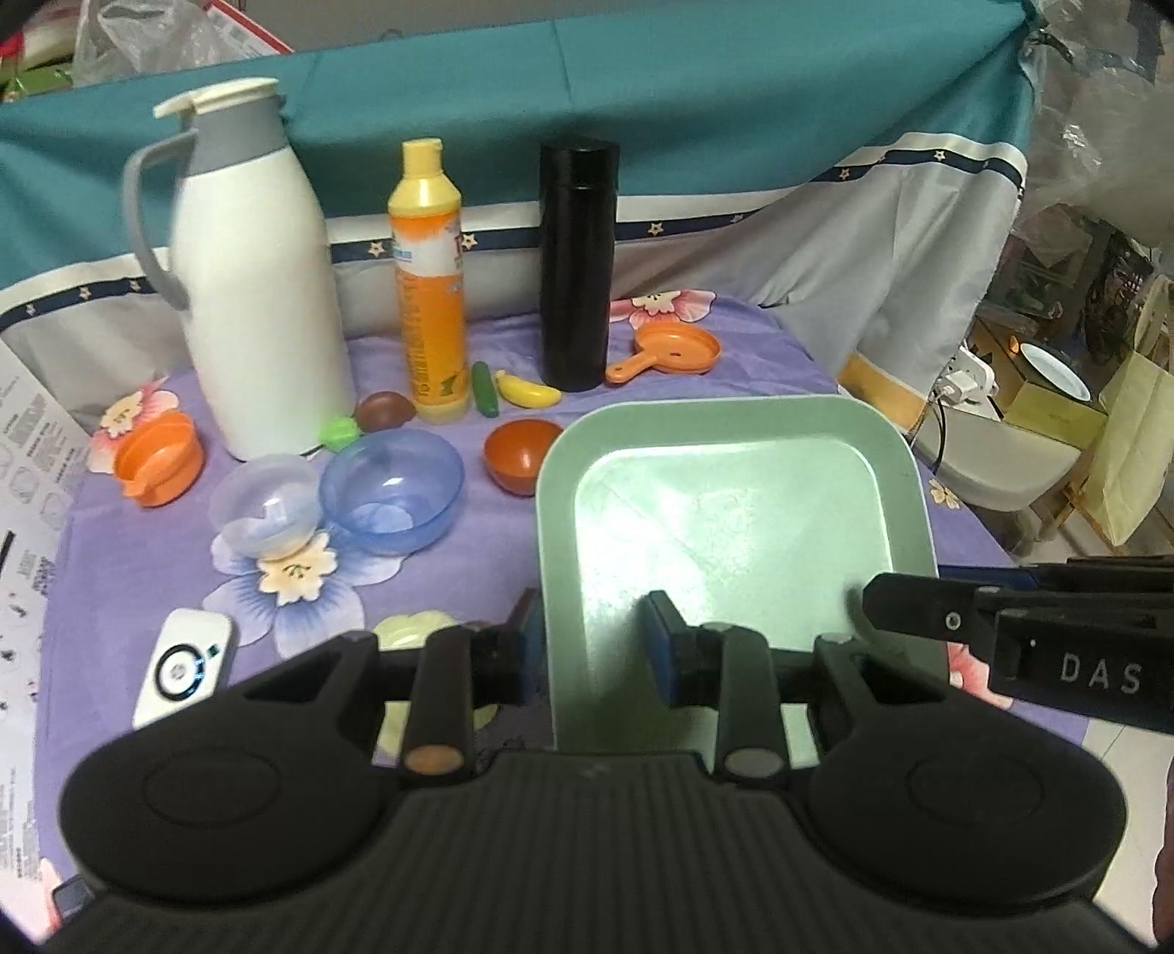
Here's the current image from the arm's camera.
**Estimate how far from the lens the dark bottle at pixel [577, 170] is. Roughly is fine. Spell it out.**
Thirty-eight centimetres

**The dark bottle at pixel [577, 170]: how wide? Roughly is fine. Spell it out.**
Six centimetres

**How far back from the lens is the orange bottle at pixel [425, 203]? Roughly is fine. Spell it out.**
Thirty-four centimetres

**Distance from the purple cloth at pixel [128, 564] to the orange bottle at pixel [425, 203]? Roughly is fine. Spell it out.**
Thirty-seven centimetres

